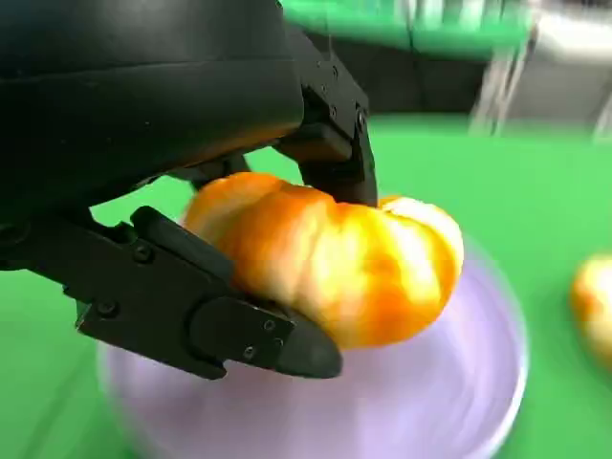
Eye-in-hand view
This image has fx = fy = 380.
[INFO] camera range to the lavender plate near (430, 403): 16.2 cm
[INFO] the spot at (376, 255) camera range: 11.1 cm
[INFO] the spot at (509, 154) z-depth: 42.9 cm
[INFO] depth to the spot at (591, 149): 45.8 cm
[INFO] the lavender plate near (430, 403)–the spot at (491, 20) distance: 96.8 cm
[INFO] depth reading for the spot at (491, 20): 86.1 cm
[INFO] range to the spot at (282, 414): 15.7 cm
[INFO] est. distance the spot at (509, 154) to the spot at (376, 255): 39.1 cm
